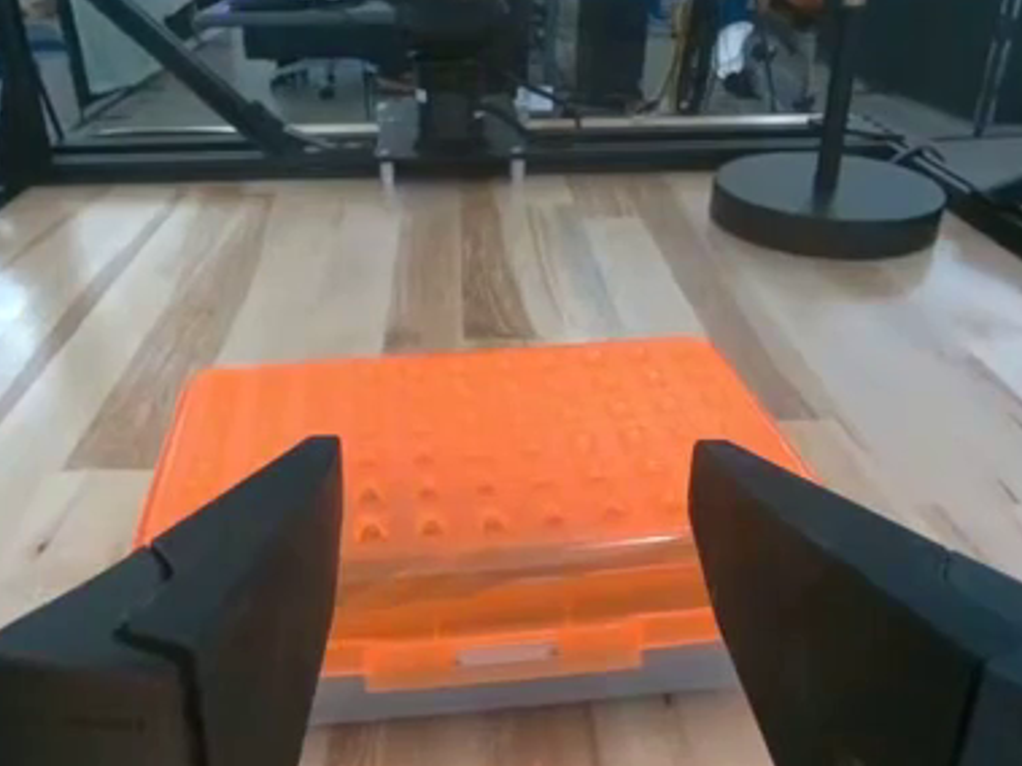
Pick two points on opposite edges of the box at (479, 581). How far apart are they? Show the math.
Physical size ≈ 12.6 cm
Endpoints: (463, 350), (488, 708)
Size in the image = √((488 − 463)² + (708 − 350)²) = 359 px
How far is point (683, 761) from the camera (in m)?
0.251
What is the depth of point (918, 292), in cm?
51.7
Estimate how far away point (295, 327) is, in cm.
49.5
